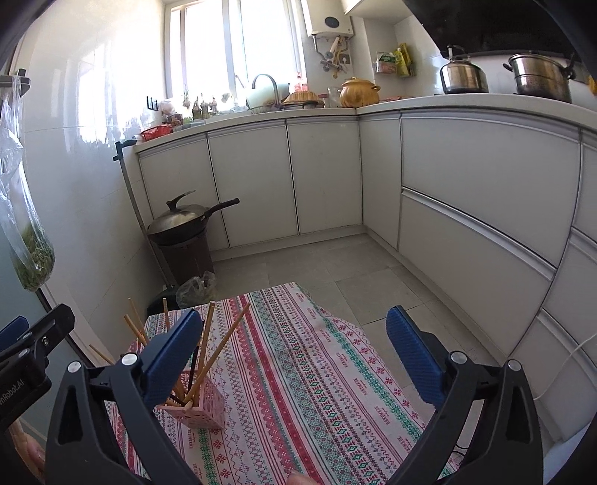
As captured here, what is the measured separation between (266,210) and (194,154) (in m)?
0.497

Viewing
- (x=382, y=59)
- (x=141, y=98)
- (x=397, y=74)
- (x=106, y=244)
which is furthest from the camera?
(x=397, y=74)

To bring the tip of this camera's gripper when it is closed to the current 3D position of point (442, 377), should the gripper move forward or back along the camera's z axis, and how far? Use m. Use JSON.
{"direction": "back", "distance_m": 0.070}

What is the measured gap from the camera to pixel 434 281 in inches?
31.51

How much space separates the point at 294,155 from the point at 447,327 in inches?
42.11

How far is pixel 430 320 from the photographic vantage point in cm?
74.2

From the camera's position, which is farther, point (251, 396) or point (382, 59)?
point (382, 59)

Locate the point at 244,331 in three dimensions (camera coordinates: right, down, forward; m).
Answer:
(-0.112, 0.191, 0.487)

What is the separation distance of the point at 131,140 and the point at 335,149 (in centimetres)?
99.9

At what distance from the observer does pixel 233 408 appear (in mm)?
321

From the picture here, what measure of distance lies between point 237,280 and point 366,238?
0.819 meters

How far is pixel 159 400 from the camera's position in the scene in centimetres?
6.1

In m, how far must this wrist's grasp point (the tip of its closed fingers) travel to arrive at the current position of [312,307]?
0.422

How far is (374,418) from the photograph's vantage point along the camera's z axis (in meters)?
0.277

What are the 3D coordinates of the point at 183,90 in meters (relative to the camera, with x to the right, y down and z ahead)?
(-0.868, -1.215, 1.332)

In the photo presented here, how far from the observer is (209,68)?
129.9 cm

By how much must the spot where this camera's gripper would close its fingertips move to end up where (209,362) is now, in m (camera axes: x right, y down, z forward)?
(-0.118, 0.122, 0.143)

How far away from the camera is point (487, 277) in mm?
513

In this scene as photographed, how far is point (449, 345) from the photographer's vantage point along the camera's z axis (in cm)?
61.7

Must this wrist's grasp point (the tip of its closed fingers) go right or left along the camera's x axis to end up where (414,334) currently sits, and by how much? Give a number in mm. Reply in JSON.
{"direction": "right", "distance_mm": 50}

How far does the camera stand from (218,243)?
4.153 ft

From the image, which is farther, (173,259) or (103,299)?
(173,259)

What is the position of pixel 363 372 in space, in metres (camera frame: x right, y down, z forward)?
(0.126, 0.231, 0.363)

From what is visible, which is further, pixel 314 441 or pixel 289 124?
pixel 289 124

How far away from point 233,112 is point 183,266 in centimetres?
118.5

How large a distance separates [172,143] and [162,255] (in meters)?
0.576

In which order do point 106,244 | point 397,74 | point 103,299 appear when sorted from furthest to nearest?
point 397,74 → point 106,244 → point 103,299
